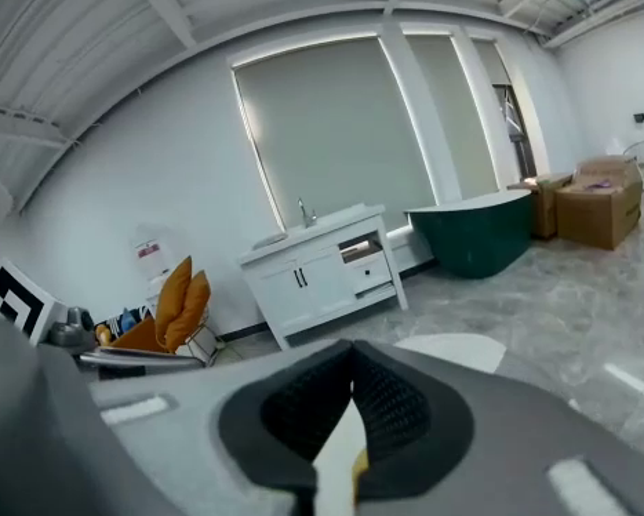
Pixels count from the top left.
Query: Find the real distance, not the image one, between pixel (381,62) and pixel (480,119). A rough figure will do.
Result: Around 4 feet
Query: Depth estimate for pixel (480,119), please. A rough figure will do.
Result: Around 5 feet
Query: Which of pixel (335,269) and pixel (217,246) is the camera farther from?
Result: Pixel (217,246)
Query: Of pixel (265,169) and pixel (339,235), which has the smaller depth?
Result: Pixel (339,235)
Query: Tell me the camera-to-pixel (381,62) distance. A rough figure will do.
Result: Around 5 feet
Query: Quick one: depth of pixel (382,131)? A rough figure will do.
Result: Around 5 feet
